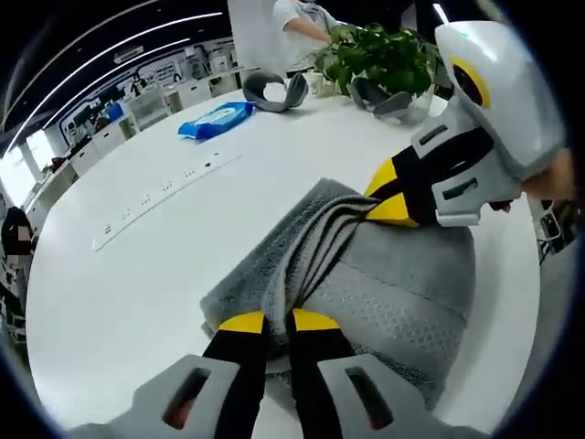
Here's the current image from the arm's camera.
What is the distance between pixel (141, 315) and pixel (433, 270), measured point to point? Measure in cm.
roughly 25.4 cm
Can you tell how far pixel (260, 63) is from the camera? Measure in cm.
It's 229.0 cm away.
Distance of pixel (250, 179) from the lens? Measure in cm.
Around 24.5 cm.
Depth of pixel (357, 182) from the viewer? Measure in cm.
It's about 22.7 cm away.
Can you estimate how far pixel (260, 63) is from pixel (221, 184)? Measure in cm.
roughly 323.0 cm
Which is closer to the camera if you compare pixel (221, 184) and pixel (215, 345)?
Going with pixel (215, 345).
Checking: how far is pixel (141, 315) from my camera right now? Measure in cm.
Approximately 13.2 cm.
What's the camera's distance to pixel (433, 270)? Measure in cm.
Somewhere near 10.7 cm.
